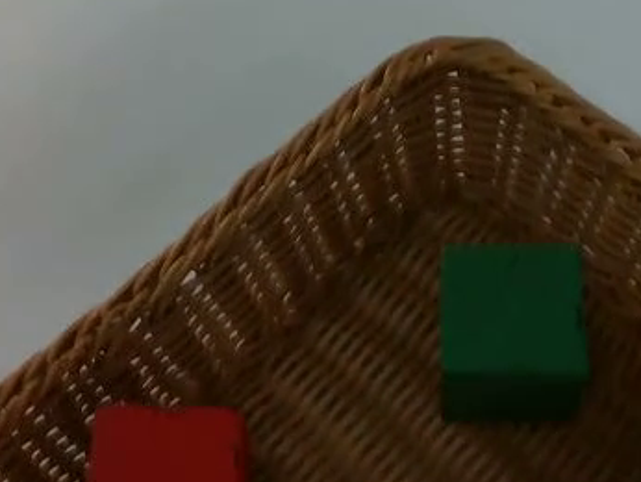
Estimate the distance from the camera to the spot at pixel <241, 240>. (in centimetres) 41.2 cm
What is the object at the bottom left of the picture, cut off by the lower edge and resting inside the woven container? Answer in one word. Cube
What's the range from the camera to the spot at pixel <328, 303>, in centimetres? 44.6 cm
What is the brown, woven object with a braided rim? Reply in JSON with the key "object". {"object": "basket"}
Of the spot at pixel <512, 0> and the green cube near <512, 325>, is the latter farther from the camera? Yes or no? no
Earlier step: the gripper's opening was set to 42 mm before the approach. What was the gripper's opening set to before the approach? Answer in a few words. 42 mm
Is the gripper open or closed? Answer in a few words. Can't tell, gripper not visible
